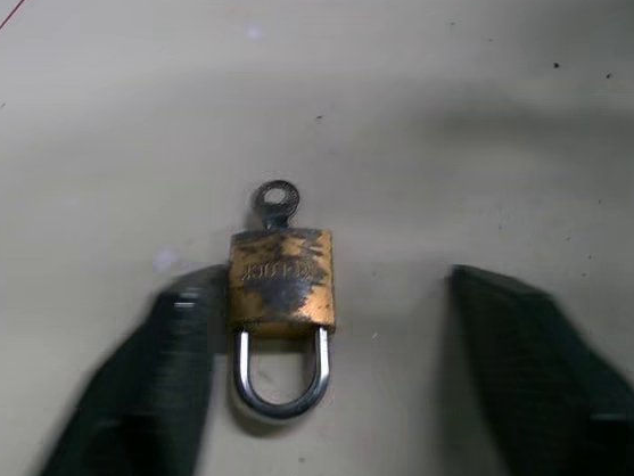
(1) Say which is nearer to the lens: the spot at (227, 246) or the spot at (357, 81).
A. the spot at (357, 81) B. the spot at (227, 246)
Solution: B
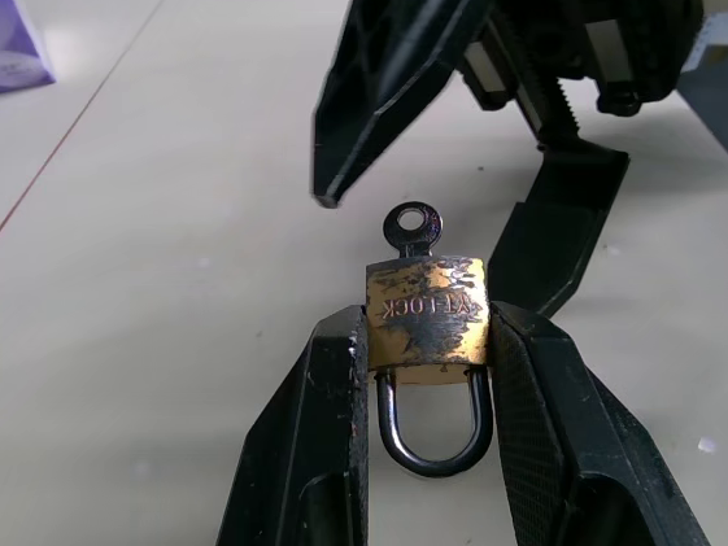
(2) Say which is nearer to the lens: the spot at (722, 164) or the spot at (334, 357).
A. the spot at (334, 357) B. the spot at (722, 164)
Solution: A
